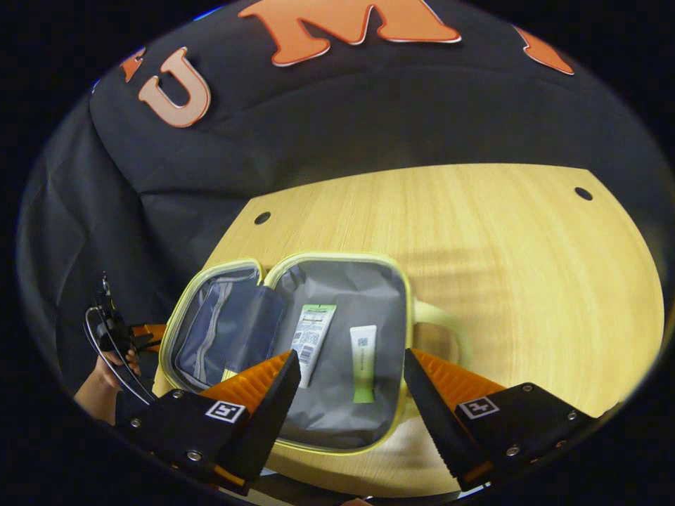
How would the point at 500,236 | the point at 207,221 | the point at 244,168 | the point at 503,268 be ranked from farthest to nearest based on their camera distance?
the point at 207,221, the point at 244,168, the point at 500,236, the point at 503,268

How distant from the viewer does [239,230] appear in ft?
2.070

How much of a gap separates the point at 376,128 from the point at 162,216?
79.8 cm

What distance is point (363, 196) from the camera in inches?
20.63

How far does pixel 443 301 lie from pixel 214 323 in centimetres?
38.2

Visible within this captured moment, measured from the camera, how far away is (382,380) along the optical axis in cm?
22.3

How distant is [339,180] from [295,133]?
0.203m

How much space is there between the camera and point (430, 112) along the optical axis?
13.92 inches

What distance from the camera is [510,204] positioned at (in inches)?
13.86

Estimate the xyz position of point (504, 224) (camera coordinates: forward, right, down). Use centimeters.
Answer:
(33.1, 30.9, -6.3)

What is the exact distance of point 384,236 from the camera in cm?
41.8

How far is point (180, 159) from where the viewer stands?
541mm

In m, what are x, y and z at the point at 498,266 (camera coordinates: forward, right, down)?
(0.290, 0.253, 0.021)

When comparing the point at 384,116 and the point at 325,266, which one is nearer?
the point at 325,266

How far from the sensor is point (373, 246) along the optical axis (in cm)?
41.1

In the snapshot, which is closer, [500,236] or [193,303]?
[500,236]

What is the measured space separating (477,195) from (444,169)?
14.1cm

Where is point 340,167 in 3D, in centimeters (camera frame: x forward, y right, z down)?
(55.9, 0.6, -25.7)

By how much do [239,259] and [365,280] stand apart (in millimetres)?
232

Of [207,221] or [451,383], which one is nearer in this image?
[451,383]

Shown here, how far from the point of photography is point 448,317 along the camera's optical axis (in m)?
0.263

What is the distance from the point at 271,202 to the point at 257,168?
5.27 inches

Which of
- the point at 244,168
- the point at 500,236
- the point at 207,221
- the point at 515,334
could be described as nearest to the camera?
the point at 515,334
